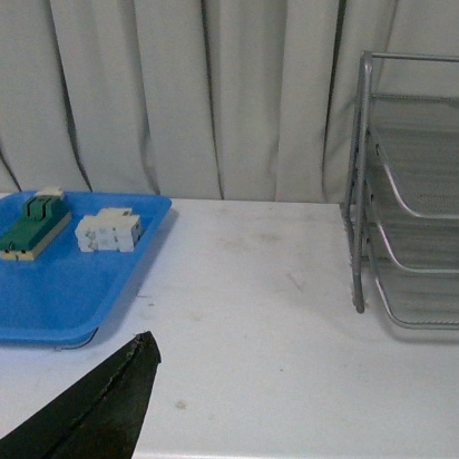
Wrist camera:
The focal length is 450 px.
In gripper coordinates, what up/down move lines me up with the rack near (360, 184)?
down 132 millimetres
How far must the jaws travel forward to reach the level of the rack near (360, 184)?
414 millimetres
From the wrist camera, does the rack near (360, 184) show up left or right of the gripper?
right
